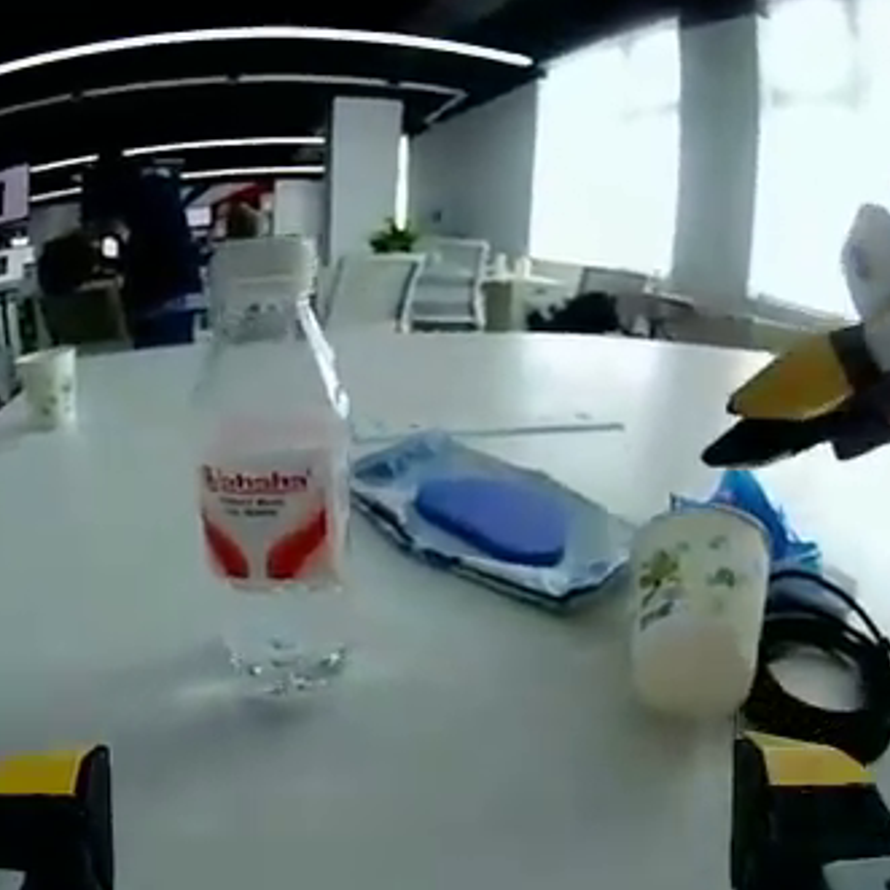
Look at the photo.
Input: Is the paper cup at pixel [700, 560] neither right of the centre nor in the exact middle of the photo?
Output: No
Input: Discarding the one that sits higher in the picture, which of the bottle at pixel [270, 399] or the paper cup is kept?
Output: The paper cup
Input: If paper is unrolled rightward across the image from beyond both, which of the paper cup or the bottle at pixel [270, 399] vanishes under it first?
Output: The bottle
